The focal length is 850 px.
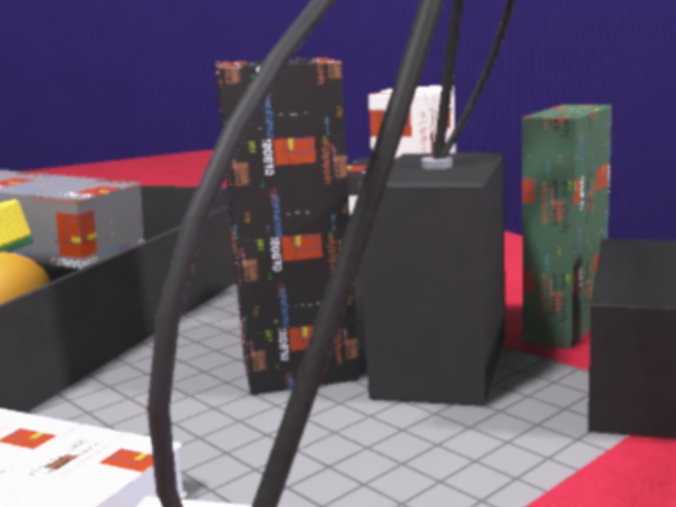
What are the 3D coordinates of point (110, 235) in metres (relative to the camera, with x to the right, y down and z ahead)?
(-0.208, -0.017, 0.809)

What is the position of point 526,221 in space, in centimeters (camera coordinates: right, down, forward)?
(13.8, -2.3, 60.6)

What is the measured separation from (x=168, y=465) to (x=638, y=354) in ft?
1.08

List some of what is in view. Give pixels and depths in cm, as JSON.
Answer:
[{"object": "box", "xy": [671, 341], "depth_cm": 45.5}]

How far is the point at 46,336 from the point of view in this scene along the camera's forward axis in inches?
23.11

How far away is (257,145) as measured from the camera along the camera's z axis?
0.53 metres

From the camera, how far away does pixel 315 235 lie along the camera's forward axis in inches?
21.74

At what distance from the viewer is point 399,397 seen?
544 millimetres

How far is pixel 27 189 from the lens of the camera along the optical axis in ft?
2.64

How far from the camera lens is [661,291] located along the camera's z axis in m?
0.48

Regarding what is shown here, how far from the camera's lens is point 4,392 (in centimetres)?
55.4

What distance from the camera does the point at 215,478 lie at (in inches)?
18.54
